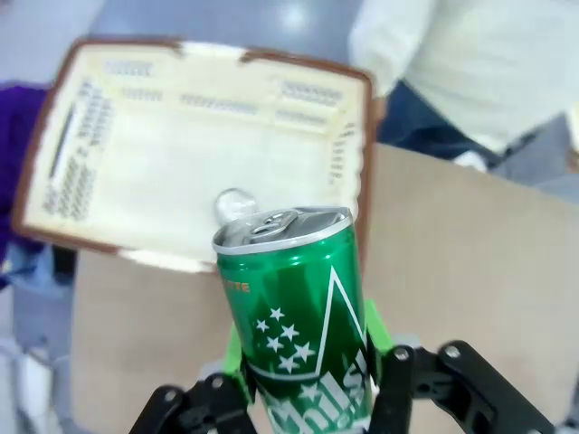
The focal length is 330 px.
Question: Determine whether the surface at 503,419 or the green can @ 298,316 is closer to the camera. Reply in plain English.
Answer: I'd say the surface at 503,419.

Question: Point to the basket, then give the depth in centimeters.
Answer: 194,146, 50 cm

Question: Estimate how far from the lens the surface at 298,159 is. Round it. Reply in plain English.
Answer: It's 52 cm away.

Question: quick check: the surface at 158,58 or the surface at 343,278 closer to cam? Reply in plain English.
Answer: The nearer one is the surface at 343,278.

